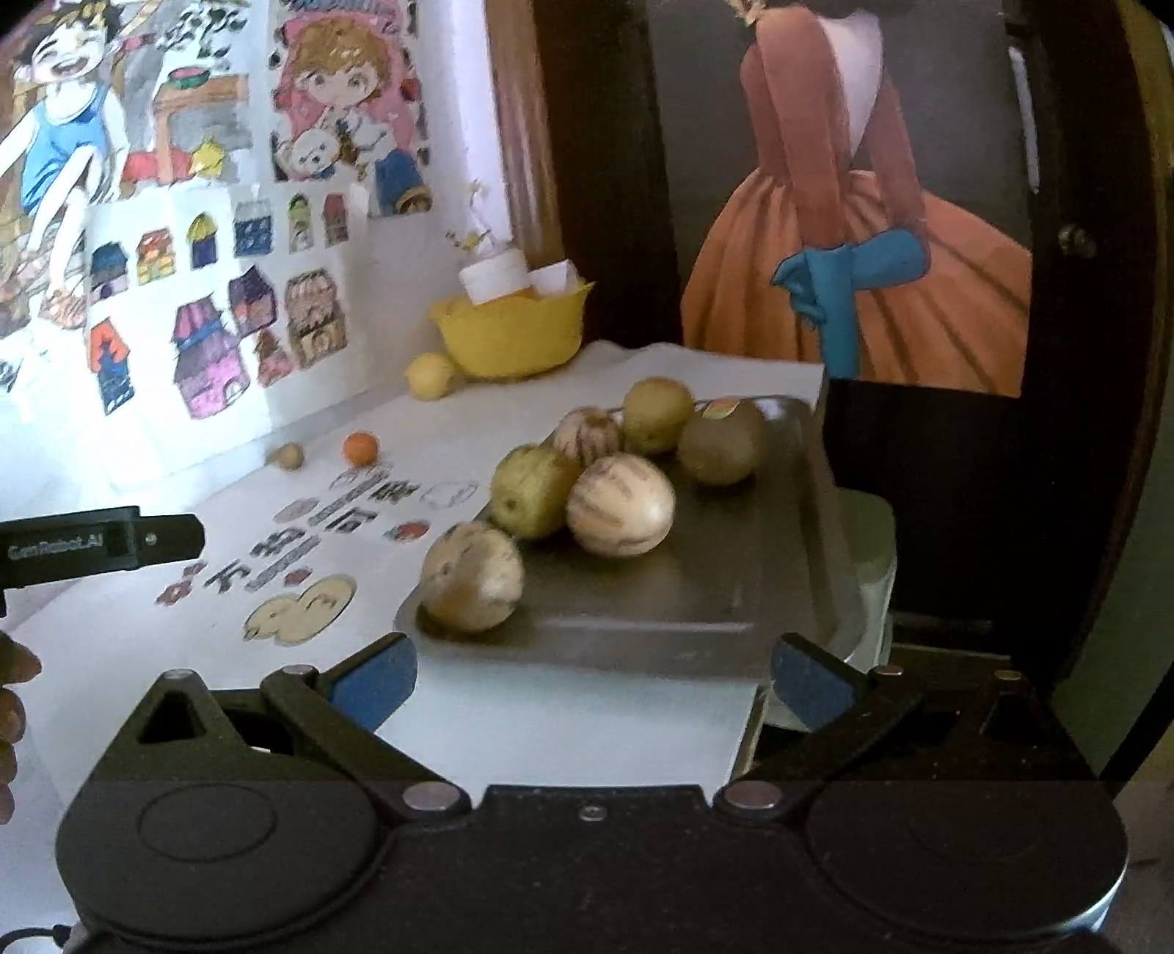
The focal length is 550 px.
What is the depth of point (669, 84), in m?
0.692
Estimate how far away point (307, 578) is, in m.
0.302
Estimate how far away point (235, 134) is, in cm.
36.4
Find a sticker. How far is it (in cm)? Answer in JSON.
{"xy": [291, 621], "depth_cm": 26.5}
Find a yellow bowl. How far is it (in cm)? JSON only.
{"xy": [511, 339], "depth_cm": 59.9}
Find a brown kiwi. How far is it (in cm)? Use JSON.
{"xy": [723, 439], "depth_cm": 31.2}
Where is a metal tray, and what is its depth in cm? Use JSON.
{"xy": [752, 564], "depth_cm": 25.9}
